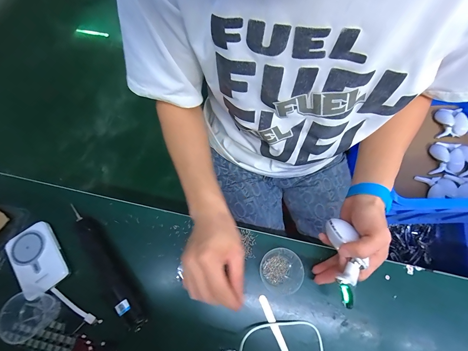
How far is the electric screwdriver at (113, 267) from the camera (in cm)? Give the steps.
Edge pixels: (71, 203), (135, 331)
Real span across the line of sight ≈ 23.5 cm
Span in pixels = √((135 − 71)² + (331 − 203)²) = 143 px
Focal length ≈ 230 px
Distance from the camera = focal length × real span ÷ span in pixels = 230 × 23.5 ÷ 143 = 37.8 cm
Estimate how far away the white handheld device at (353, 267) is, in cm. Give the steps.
Edge pixels: (331, 218), (351, 308)
Real span across the line of sight ≈ 13.1 cm
Span in pixels = √((351 − 331)² + (308 − 218)²) = 92 px
Distance from the camera = focal length × real span ÷ span in pixels = 230 × 13.1 ÷ 92 = 32.8 cm
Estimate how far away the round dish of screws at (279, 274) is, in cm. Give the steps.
Edge pixels: (282, 247), (282, 295)
Real span across the line of sight ≈ 7.9 cm
Span in pixels = 295 − 247 = 48 px
Distance from the camera = focal length × real span ÷ span in pixels = 230 × 7.9 ÷ 48 = 37.9 cm
